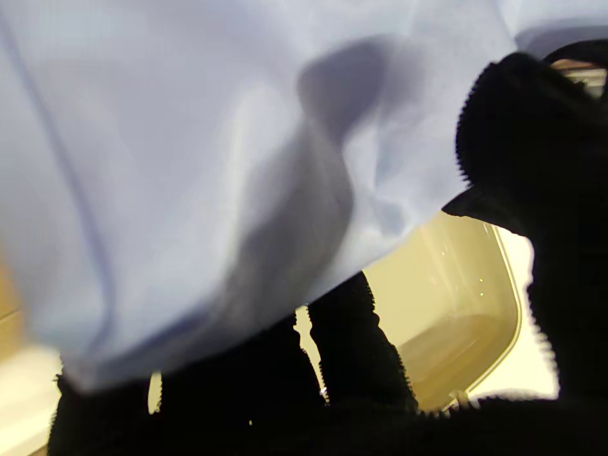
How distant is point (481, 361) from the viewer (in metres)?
0.29

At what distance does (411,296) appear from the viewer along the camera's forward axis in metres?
0.30

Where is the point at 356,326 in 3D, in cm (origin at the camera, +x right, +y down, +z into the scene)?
(1.5, 2.9, 10.6)

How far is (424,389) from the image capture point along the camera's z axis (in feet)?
0.88

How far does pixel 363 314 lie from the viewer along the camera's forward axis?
0.362 ft

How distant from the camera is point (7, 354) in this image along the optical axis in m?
0.19

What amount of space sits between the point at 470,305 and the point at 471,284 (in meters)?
0.02

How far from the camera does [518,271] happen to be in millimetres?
330

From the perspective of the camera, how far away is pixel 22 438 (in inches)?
7.24

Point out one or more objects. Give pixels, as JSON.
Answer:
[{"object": "fabric", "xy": [176, 156]}]

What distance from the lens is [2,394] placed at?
0.18 m

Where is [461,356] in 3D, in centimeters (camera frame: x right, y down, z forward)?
(12.3, 10.1, 29.2)

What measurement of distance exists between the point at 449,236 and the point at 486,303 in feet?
0.21
